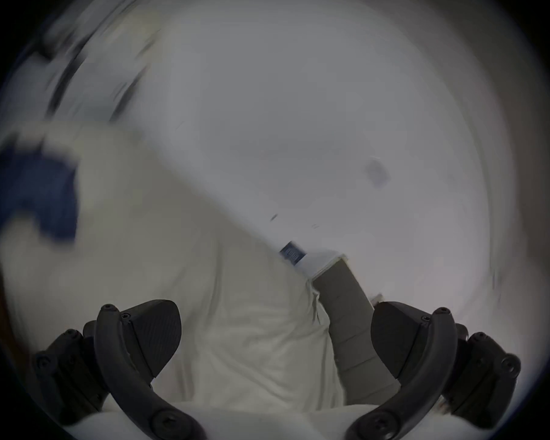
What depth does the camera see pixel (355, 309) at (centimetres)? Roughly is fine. 79
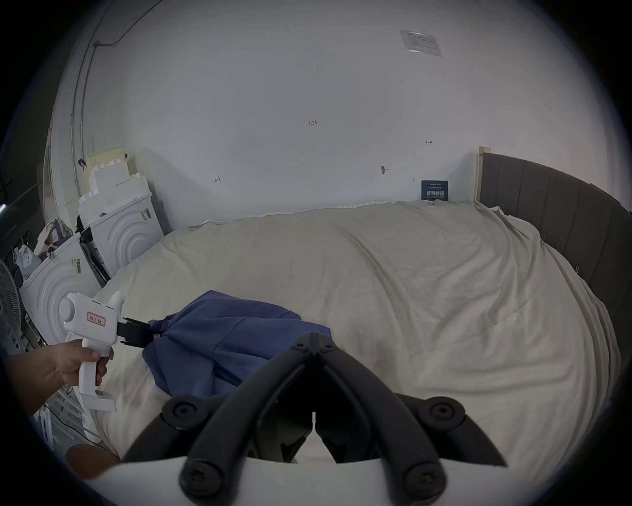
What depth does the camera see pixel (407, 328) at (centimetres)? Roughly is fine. 28
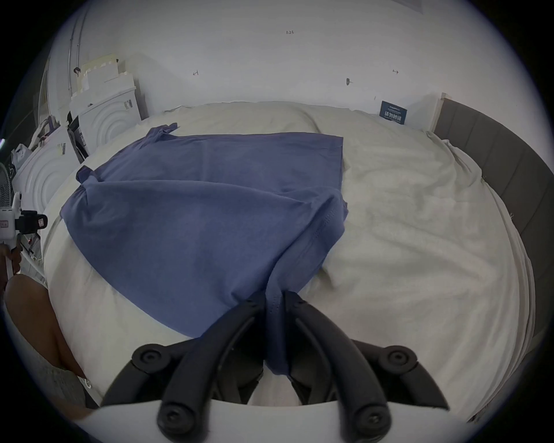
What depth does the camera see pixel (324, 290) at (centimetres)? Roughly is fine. 12
